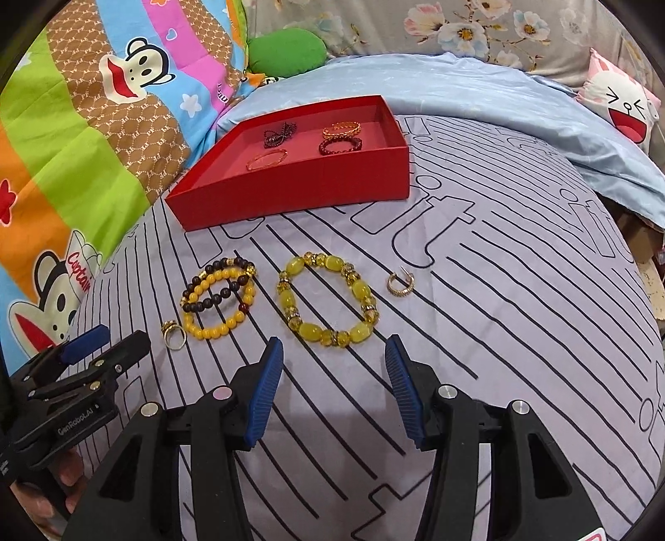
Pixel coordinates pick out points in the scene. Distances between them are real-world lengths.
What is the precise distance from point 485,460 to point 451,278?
0.12 m

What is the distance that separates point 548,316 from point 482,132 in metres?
0.31

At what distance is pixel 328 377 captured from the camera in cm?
13.7

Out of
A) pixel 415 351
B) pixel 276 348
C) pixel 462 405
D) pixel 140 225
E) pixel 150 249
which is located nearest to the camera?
pixel 462 405

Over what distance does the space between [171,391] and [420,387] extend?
164 millimetres

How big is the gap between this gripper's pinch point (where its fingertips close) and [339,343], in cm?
1.6

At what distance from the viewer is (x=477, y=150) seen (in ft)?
0.85

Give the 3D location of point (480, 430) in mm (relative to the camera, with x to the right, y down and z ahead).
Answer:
(46, 47, 61)

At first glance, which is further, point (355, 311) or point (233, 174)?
point (233, 174)

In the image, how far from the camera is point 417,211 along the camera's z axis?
0.20 m

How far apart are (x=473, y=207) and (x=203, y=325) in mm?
241

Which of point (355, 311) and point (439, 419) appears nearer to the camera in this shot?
point (439, 419)

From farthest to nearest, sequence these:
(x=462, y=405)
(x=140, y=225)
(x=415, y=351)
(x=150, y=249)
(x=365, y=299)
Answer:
(x=140, y=225)
(x=150, y=249)
(x=365, y=299)
(x=415, y=351)
(x=462, y=405)

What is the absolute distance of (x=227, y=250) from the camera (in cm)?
22.0

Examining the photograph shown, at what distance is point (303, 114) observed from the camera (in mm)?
352

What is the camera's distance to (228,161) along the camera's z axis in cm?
33.3

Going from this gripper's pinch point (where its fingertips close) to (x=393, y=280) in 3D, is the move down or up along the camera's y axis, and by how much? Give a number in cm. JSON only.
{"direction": "up", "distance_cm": 3.6}

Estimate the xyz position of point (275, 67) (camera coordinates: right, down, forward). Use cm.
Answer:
(-22.8, -82.7, 73.1)

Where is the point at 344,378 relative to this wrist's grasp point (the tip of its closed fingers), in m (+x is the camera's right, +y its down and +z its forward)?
(0.005, 0.017, 0.005)

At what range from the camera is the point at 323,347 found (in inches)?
5.86

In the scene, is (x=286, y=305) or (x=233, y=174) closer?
(x=286, y=305)

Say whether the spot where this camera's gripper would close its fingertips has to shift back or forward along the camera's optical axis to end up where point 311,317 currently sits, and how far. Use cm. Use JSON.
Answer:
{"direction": "forward", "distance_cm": 3.4}

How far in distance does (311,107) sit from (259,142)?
4.29 inches

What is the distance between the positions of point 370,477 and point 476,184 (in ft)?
0.84

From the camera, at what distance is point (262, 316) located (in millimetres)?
171

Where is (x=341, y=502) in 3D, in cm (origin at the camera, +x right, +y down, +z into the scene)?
(0.4, 10.9, 9.1)

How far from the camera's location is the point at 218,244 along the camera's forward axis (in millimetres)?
227
